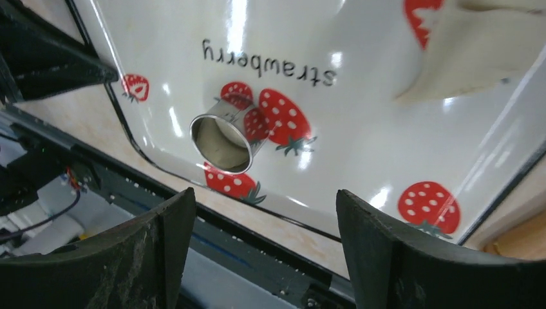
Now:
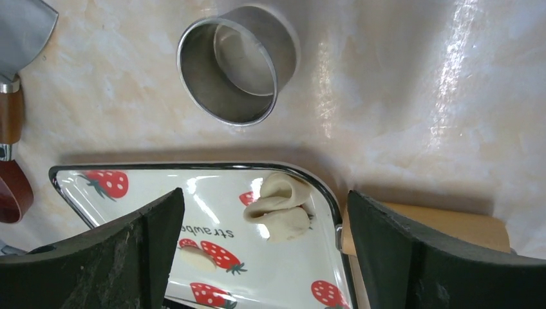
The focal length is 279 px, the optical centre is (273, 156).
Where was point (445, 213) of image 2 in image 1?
out of view
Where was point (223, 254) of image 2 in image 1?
[288, 118]
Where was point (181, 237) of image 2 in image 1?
[232, 79]
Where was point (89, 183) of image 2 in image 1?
out of view
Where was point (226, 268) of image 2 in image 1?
[280, 143]
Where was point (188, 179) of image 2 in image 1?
out of view
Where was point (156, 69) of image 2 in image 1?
out of view
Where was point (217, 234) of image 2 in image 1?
[303, 77]
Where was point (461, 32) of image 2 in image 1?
out of view
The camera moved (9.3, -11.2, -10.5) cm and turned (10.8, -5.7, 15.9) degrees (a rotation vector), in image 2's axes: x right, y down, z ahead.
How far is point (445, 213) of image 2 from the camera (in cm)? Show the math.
Match in image 1: out of view, so can't triangulate
Depth by eye ~ 18.2 cm
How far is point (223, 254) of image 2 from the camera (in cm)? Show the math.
Match in image 1: (288, 118)
Lens distortion: small
With the camera's turn undone = (288, 118) rotated by (-10.8, 5.7, -15.9) degrees = (312, 164)
Shift in y = 164 - 254 = -90 px
Pixels from centre = 164 - 156 = 8 px
Depth = (focal length * move down - pixels from centre * move ahead) / shift = (279 * (-11.2) - 8 * (-10.5)) / (-90) = (-3124.8 - (-84)) / (-90) = -3040.8 / (-90) = 33.8 cm
